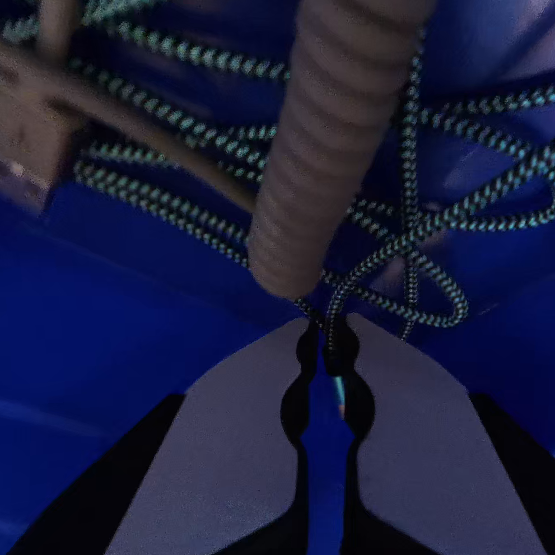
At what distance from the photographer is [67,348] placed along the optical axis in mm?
129

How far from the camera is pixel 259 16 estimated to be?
8.8cm

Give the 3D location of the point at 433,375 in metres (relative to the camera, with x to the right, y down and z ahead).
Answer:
(0.035, 0.023, 0.094)

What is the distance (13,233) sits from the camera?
13.7 centimetres

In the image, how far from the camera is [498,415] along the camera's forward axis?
8.1 centimetres

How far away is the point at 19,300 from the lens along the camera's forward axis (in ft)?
0.426

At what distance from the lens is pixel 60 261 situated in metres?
0.139

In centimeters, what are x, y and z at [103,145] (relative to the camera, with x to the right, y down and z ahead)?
(-3.6, -2.6, 11.0)

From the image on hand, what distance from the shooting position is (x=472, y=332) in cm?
13.7

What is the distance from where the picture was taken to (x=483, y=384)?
0.413 feet

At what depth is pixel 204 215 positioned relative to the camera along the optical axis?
0.118 m

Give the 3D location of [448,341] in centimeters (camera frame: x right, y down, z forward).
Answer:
(5.9, 2.3, 14.5)
